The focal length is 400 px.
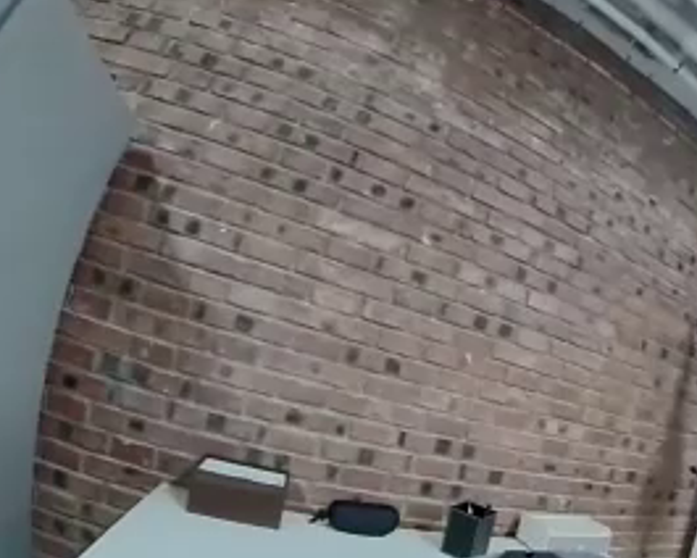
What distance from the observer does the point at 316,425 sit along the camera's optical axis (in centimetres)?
95.2

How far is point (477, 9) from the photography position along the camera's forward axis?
1202mm

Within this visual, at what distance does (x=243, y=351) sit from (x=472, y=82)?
97.4 centimetres

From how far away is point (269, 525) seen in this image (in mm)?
788

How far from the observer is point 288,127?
3.490 feet

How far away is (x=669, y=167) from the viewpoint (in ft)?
3.985

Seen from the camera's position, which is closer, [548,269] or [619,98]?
[548,269]

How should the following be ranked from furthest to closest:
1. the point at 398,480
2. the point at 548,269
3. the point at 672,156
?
1. the point at 672,156
2. the point at 548,269
3. the point at 398,480

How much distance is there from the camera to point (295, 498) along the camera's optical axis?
91.7cm

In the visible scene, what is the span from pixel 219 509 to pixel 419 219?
0.819 meters

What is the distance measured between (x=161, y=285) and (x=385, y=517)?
0.733m

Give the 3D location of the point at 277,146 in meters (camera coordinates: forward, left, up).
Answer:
(1.054, 0.184, 0.326)

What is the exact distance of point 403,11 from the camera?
3.815 ft

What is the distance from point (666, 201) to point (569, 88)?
569mm

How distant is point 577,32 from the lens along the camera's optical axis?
125.2 centimetres

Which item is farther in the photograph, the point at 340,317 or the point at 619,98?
the point at 619,98

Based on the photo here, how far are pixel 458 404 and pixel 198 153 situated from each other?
901 millimetres

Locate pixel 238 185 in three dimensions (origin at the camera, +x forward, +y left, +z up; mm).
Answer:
(1030, 268, 222)

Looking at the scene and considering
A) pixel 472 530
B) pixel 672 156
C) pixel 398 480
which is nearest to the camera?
pixel 472 530

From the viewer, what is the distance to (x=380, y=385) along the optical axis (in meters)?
0.980

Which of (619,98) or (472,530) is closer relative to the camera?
(472,530)

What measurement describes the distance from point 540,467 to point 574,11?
165.4cm

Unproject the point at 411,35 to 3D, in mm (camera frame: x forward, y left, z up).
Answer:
(1151, -135, 728)
